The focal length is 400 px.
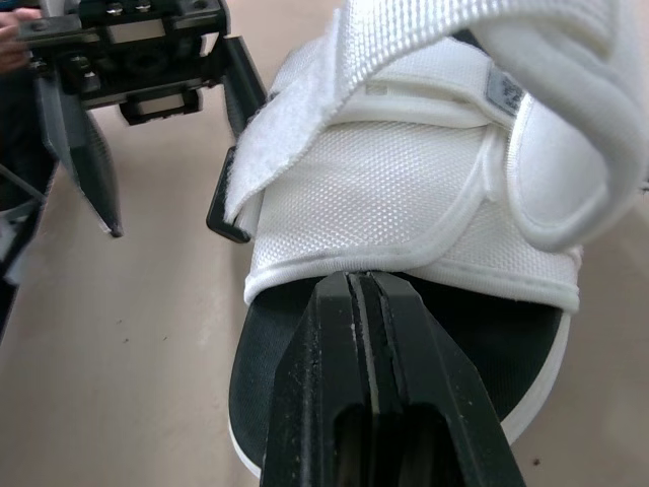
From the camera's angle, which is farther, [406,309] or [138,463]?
[138,463]

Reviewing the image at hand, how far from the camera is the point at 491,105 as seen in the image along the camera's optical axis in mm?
117

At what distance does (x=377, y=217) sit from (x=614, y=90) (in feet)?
0.19

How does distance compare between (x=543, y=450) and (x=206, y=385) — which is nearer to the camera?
(x=543, y=450)

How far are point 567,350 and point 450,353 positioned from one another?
8.4 cm

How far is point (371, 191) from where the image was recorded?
11.0 centimetres

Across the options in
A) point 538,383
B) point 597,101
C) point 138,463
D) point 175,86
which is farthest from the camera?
point 175,86

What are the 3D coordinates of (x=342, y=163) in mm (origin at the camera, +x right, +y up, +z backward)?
(5, 23, -116)

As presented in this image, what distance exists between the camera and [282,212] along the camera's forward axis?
0.392ft

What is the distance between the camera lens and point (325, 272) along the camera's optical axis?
0.353 ft

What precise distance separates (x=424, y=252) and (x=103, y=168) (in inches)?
4.51

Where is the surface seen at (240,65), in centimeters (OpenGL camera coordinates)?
(-3.5, 7.3, -16.4)

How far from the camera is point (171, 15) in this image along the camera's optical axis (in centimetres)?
15.3

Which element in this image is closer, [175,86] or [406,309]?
[406,309]

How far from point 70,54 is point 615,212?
0.18 meters

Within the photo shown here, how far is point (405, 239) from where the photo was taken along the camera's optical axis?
104mm

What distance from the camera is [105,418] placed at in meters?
0.15

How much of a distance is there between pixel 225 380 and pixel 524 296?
0.11 m

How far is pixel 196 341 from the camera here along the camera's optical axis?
6.36 inches

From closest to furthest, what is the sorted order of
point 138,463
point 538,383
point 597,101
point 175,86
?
point 597,101, point 538,383, point 138,463, point 175,86

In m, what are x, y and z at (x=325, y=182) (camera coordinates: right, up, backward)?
(0.000, 0.018, -0.115)

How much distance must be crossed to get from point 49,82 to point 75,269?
3.90 inches

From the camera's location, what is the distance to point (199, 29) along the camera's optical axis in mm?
161
